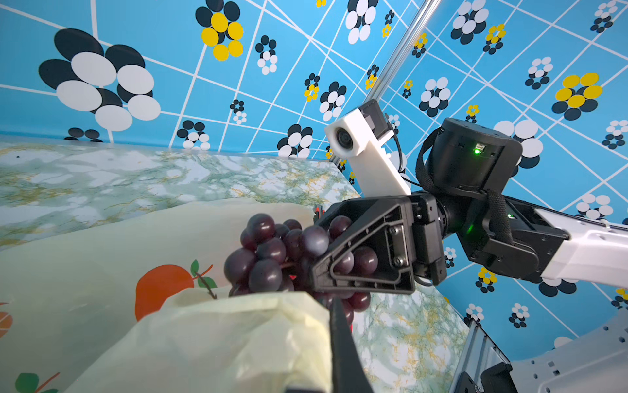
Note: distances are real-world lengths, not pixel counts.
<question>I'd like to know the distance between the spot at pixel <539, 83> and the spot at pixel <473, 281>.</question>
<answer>54.7cm</answer>
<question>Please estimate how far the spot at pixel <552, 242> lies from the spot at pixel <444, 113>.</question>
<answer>60.3cm</answer>
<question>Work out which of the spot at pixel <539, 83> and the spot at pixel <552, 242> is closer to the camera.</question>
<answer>the spot at pixel <552, 242></answer>
